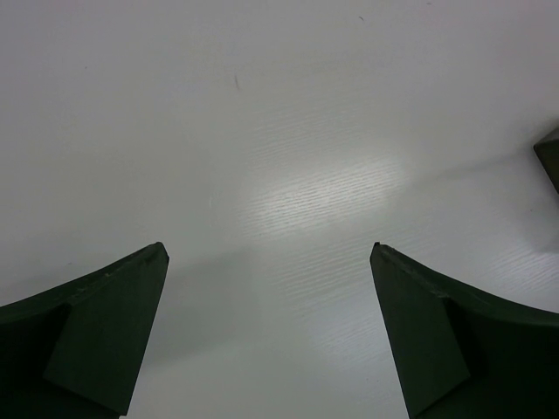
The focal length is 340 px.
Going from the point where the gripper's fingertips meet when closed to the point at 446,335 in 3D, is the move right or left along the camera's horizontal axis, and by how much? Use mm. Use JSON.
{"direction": "right", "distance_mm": 47}

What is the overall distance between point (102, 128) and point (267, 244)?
17.4 centimetres

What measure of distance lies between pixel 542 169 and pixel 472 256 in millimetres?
138

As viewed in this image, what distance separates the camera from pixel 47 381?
76 mm

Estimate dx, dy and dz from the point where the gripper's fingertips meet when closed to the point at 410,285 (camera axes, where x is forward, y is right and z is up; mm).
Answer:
(-43, 46, -5)

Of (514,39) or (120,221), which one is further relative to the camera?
(514,39)

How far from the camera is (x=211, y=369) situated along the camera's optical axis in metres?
0.297

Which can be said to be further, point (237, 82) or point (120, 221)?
point (237, 82)

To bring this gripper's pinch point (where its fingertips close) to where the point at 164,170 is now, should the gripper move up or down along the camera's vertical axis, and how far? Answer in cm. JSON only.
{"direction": "up", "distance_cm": 5.3}

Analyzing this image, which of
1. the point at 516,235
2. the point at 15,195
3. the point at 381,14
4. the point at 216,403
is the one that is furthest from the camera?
the point at 516,235

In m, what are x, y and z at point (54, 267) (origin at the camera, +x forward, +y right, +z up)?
(0.274, -0.185, -0.047)

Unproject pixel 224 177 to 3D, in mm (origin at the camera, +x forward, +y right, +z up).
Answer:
(309, -52, 29)

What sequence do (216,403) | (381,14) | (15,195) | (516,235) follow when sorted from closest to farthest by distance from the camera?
(15,195), (216,403), (381,14), (516,235)

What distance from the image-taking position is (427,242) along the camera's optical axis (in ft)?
1.156

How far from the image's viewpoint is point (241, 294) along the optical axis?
30.7 cm

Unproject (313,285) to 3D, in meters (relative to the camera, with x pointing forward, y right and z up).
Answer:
(0.322, 0.029, -0.071)

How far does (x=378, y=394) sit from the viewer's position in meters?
0.331

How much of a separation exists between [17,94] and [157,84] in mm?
110

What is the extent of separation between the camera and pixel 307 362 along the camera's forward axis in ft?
1.039

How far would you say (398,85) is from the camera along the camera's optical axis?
354mm

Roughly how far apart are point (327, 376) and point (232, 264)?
140mm

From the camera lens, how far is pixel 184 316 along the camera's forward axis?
11.61 inches

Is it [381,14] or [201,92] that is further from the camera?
[381,14]

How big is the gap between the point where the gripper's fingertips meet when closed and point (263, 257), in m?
0.166

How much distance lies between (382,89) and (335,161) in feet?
0.303

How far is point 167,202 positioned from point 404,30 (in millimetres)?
301

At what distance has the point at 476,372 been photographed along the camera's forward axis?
2.77 inches
